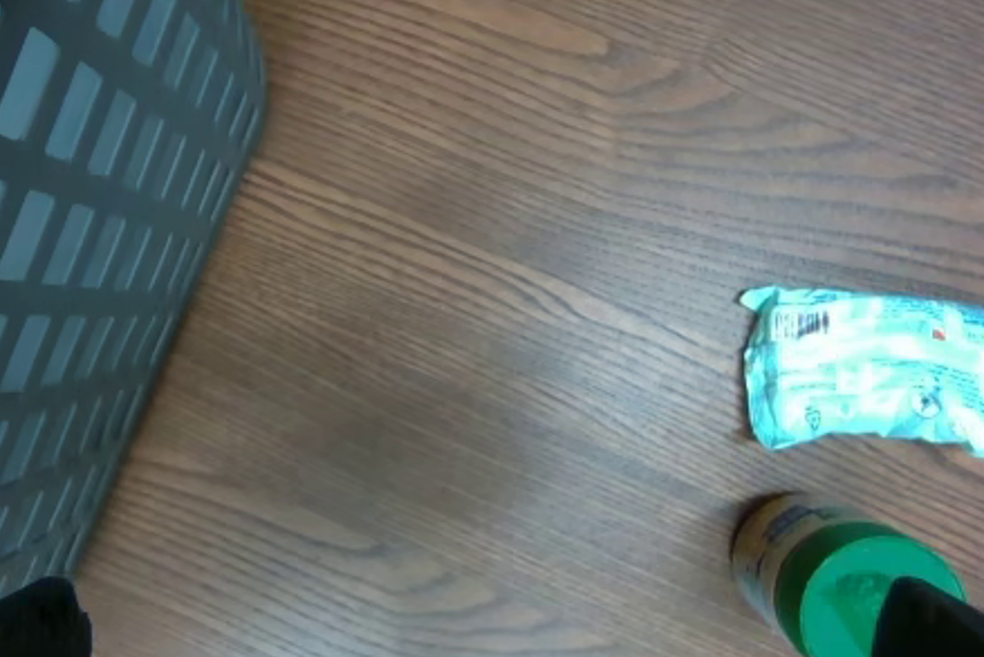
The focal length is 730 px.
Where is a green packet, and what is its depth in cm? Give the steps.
Pixel: (868, 364)
Edge pixels: (877, 434), (884, 296)
Apparent span = sqrt((884 - 877)^2 + (434 - 296)^2) = 138 px
Actual span ≈ 6.6 cm
Distance from the camera = focal length * actual span / apparent span = 730 * 6.6 / 138 = 34.9 cm
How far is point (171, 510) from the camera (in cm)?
39.6
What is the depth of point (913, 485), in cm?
36.7
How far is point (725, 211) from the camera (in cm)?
36.9
